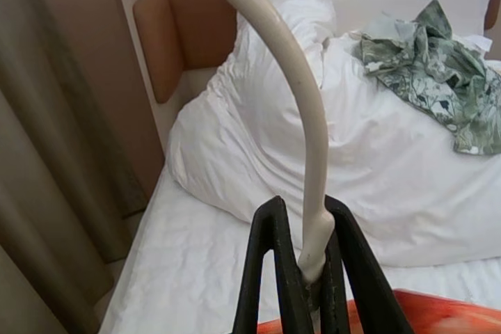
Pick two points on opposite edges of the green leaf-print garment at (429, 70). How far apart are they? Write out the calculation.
Real size ≈ 38.5 cm
Endpoints: (385, 16), (498, 153)
Size in the image = √((498 − 385)² + (153 − 16)²) = 178 px
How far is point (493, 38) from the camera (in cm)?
172.0
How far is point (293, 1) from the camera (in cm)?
103.5
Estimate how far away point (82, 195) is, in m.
1.766
